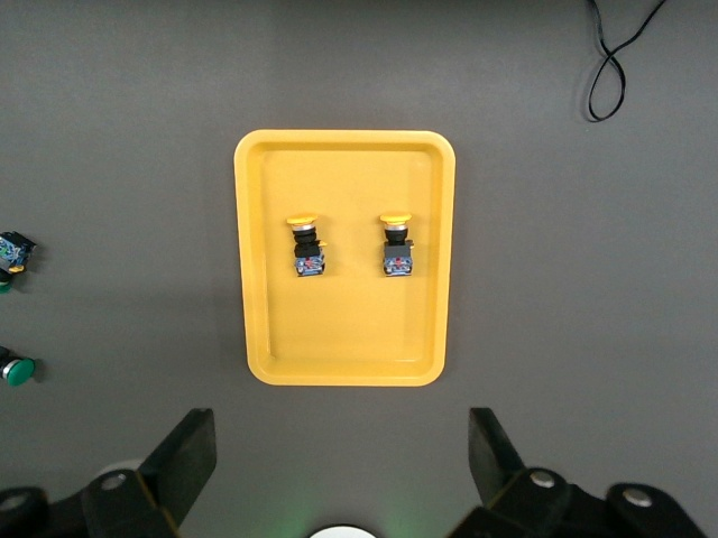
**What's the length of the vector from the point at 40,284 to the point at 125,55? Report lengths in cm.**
33.0 centimeters

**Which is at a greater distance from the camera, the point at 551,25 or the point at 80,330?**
The point at 80,330

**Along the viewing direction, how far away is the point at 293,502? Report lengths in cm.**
67.5 centimeters

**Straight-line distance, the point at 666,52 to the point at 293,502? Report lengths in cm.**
79.7 centimeters

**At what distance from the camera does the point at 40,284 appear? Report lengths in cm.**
59.6 centimeters

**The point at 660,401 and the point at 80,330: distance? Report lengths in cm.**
83.8 centimeters

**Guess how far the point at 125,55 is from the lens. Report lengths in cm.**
52.2 centimeters

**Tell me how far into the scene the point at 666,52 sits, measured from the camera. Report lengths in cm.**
50.9 centimeters

